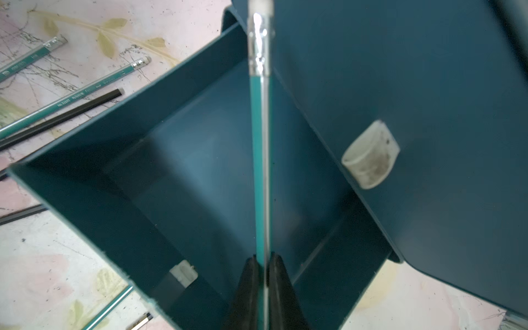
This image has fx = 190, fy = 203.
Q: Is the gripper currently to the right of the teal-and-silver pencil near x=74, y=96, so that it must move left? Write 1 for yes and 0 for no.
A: 1
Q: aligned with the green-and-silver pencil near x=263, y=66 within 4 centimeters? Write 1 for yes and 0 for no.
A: 0
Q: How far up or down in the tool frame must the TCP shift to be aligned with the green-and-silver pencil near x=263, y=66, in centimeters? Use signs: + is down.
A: -8.7
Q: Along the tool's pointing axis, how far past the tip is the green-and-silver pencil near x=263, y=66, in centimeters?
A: 0.8
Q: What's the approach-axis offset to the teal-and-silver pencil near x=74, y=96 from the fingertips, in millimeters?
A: 139
